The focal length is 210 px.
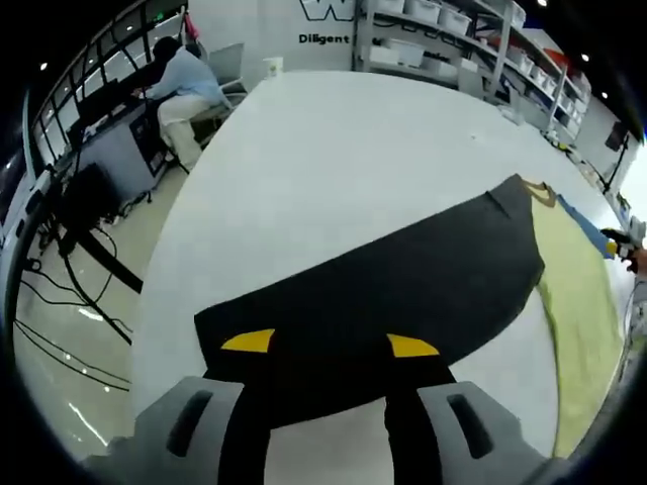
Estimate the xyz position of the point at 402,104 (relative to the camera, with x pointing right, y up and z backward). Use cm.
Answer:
(17.3, 31.8, -40.1)

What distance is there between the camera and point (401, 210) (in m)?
0.193

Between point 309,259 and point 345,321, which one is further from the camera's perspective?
point 309,259

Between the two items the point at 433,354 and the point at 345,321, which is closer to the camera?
the point at 433,354

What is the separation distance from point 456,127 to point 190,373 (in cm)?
55.4

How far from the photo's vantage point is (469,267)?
0.154 metres

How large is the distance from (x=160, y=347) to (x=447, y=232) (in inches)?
10.34

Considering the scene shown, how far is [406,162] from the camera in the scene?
244 millimetres

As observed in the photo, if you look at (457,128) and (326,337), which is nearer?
(326,337)

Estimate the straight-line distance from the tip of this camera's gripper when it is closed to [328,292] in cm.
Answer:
2.5

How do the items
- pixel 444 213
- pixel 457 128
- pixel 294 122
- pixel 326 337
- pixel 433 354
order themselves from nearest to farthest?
pixel 433 354
pixel 326 337
pixel 444 213
pixel 294 122
pixel 457 128

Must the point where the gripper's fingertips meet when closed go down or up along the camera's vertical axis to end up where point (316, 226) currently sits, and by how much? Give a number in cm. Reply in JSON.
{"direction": "up", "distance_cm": 6.3}

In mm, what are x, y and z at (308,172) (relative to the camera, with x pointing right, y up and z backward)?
(-21, 76, -224)

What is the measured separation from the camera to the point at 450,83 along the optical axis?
1.455 m

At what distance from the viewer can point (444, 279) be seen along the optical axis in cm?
14.8

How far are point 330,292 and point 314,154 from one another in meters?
0.176

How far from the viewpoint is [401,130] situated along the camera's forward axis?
0.994 ft

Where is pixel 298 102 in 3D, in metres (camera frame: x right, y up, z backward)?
(-0.060, 0.290, -0.376)

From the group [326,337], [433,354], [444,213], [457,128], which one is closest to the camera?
[433,354]

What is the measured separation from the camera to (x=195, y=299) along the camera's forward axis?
0.138 meters

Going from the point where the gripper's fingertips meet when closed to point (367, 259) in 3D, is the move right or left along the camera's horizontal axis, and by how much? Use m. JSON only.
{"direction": "right", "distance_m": 0.032}

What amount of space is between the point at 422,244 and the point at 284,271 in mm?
114

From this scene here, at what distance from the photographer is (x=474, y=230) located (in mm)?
179

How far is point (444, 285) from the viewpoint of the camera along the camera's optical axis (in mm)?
145

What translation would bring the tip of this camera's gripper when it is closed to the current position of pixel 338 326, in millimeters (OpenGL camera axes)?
(9, -3, -5)

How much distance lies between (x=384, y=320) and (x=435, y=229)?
0.326 feet

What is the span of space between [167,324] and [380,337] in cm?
15.8
